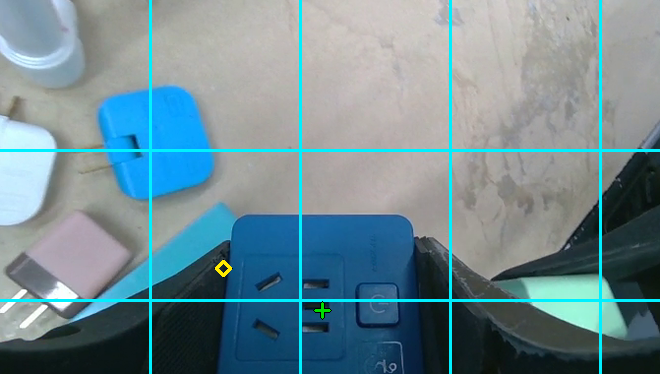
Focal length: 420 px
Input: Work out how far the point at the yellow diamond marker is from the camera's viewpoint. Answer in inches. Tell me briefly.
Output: 5.0 inches.
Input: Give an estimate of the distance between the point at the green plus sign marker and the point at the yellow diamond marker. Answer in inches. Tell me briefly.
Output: 1.3 inches or so.
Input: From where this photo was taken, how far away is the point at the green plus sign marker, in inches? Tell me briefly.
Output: 4.8 inches, roughly.
